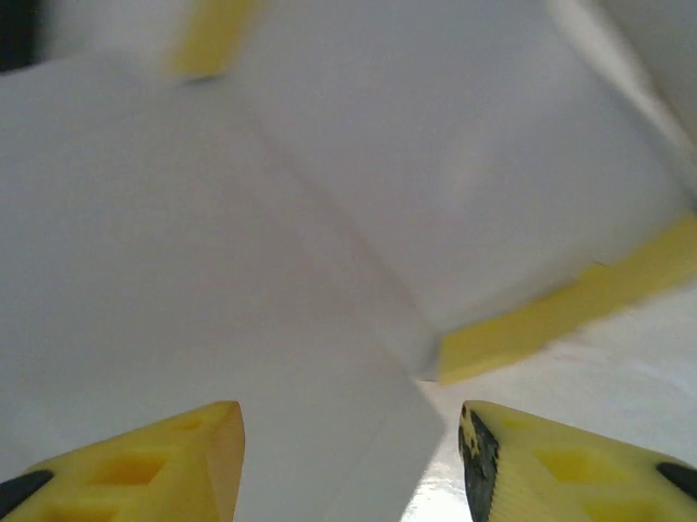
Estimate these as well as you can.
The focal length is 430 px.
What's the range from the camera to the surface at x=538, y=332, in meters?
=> 0.200 meters
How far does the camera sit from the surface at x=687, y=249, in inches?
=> 6.2 inches
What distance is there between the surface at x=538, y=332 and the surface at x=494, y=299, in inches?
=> 1.1 inches
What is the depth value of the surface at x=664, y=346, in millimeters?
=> 190 millimeters
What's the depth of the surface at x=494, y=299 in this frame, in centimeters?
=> 21.8 centimeters
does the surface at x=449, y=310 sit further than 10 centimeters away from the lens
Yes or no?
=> Yes
